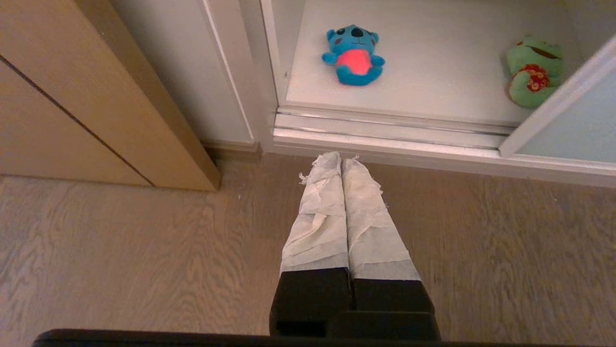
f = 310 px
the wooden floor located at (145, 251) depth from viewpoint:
725 millimeters.
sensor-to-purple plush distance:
Can't see any purple plush.
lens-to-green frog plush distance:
731 millimeters.
